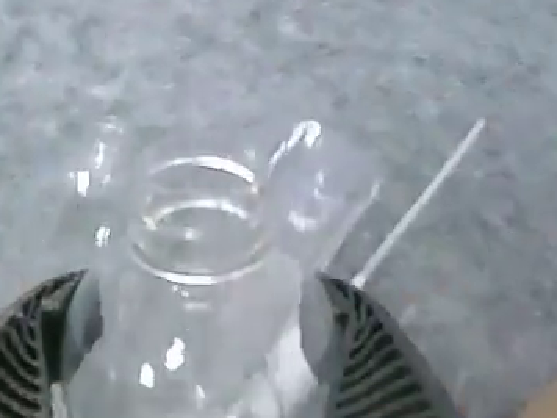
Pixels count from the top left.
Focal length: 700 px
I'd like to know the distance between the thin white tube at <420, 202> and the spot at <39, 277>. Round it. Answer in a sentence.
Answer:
Measured point to point, the thin white tube at <420, 202> and the spot at <39, 277> are 14cm apart.
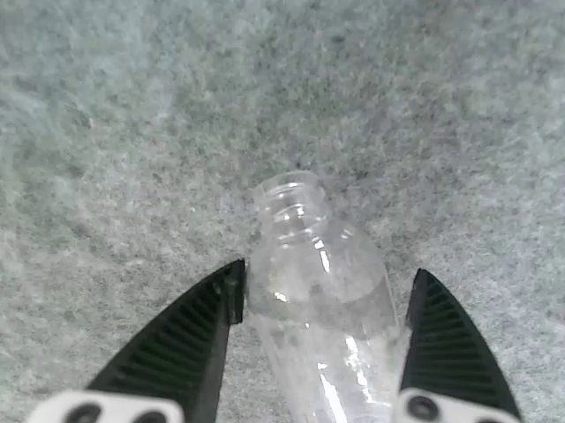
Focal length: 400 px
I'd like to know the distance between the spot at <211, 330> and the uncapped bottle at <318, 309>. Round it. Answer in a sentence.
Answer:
Measured point to point, the spot at <211, 330> and the uncapped bottle at <318, 309> are 5cm apart.
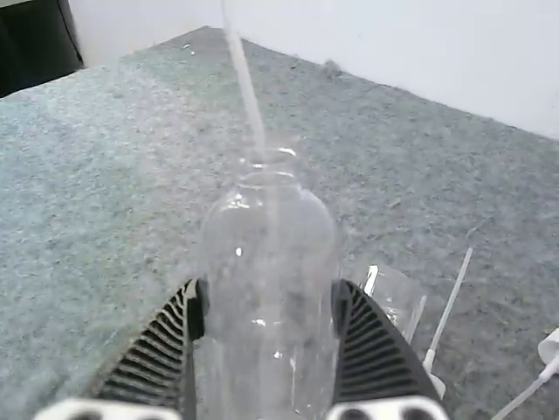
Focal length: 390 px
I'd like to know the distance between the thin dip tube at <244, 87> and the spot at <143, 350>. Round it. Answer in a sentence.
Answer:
Measured point to point, the thin dip tube at <244, 87> and the spot at <143, 350> are 46cm apart.
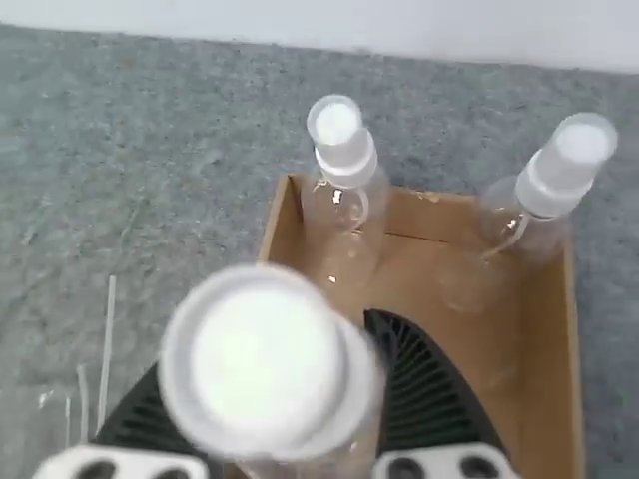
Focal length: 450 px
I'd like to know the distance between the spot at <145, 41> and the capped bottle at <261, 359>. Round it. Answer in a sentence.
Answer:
Measured point to point, the spot at <145, 41> and the capped bottle at <261, 359> are 37cm apart.
